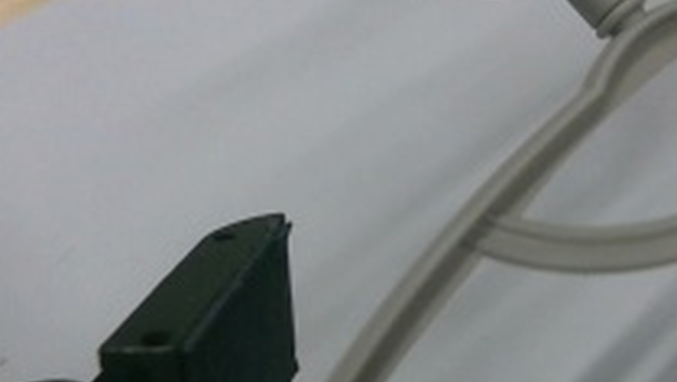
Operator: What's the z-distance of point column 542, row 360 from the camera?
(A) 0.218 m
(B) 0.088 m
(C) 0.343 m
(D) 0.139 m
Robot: (A) 0.218 m
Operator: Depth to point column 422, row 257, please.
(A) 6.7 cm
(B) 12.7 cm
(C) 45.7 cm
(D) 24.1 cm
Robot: (D) 24.1 cm
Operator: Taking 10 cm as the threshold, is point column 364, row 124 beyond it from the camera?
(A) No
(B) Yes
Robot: (B) Yes
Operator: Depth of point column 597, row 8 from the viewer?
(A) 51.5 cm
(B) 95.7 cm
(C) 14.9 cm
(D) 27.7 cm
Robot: (C) 14.9 cm
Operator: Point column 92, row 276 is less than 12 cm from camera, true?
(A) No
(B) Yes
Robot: (A) No
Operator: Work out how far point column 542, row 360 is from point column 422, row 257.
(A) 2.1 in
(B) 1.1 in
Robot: (A) 2.1 in
